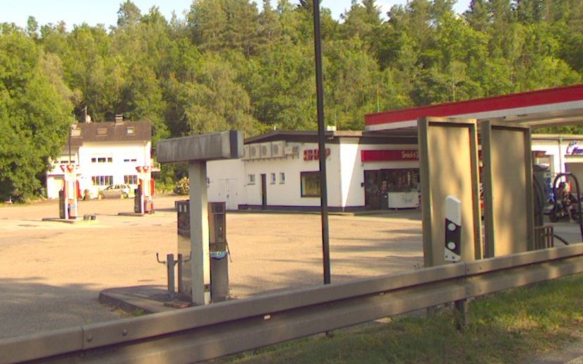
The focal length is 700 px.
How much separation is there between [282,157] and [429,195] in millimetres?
35129

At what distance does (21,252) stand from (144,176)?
26155 millimetres

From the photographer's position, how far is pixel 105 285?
12.7 metres

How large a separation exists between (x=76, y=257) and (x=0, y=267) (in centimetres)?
228

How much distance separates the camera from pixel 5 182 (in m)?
66.2

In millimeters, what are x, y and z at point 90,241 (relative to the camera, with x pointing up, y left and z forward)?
(-1947, 6715, 22903)

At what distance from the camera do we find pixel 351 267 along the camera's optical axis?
15.3m

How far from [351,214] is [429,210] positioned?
2963 cm

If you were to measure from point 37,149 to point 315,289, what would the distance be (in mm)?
59818

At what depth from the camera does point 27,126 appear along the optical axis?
65.3 m

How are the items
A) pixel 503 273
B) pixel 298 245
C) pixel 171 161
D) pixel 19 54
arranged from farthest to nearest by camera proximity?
1. pixel 19 54
2. pixel 298 245
3. pixel 171 161
4. pixel 503 273

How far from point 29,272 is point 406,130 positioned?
2991 centimetres

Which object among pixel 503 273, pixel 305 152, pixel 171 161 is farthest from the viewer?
pixel 305 152

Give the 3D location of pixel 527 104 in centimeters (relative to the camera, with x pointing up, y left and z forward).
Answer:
(325, -988, 3275)

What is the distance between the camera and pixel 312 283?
13.0 metres

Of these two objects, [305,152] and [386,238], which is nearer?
[386,238]

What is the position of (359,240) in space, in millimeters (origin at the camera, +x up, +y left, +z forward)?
(-1723, -2019, 22768)

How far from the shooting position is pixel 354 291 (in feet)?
40.3

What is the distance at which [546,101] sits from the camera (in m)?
32.1

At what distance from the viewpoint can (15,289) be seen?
1233cm

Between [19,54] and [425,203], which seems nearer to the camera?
[425,203]

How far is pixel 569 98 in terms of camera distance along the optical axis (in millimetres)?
31325

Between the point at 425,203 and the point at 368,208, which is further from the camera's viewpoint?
the point at 368,208
